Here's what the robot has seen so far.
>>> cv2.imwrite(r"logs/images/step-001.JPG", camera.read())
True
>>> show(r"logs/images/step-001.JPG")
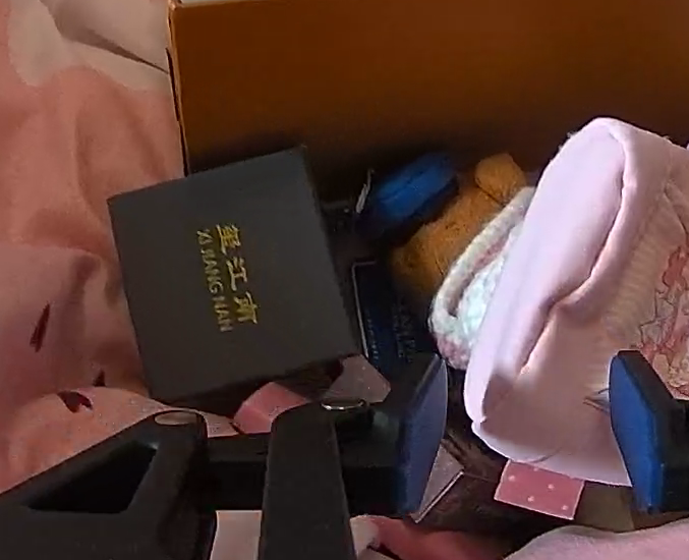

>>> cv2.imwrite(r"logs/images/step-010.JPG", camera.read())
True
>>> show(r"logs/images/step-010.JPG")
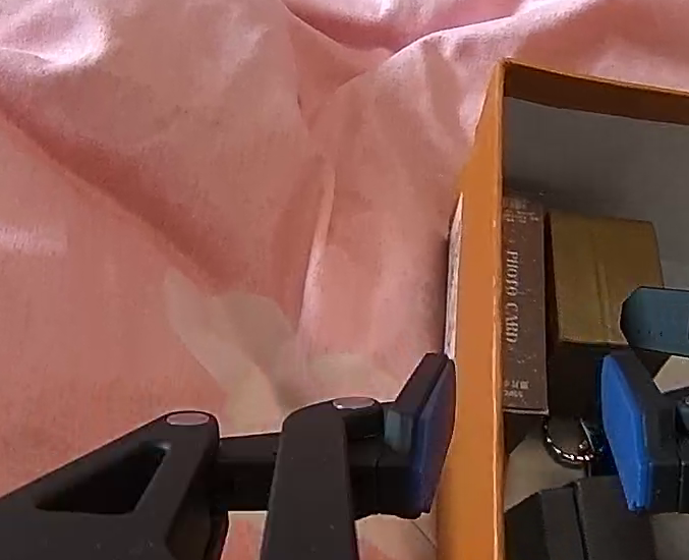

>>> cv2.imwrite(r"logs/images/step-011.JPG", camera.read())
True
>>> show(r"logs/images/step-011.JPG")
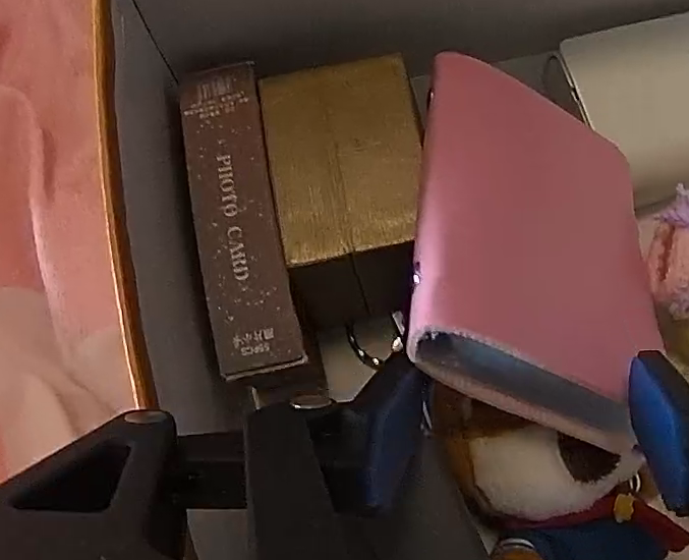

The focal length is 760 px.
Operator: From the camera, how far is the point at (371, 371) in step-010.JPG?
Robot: 29.0 centimetres
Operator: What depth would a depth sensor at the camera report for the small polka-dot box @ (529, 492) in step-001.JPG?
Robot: 19.6 centimetres
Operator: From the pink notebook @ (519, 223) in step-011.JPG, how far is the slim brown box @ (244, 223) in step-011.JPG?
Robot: 7.8 centimetres
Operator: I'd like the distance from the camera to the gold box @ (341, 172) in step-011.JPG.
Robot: 20.5 centimetres
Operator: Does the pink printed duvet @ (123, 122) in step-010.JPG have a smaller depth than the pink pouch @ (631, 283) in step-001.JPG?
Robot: no
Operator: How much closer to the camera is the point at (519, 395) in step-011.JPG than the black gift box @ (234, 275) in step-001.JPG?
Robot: 11.7 centimetres
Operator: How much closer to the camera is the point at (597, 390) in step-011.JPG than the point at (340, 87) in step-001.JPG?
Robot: 10.8 centimetres
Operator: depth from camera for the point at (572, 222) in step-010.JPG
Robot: 27.9 centimetres
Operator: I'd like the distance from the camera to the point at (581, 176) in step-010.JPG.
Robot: 28.2 centimetres
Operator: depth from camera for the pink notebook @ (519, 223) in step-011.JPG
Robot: 17.1 centimetres
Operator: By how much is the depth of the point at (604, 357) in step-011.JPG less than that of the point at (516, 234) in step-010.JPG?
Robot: 12.4 centimetres
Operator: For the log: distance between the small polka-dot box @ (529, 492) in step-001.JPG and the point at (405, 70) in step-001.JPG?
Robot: 14.2 centimetres
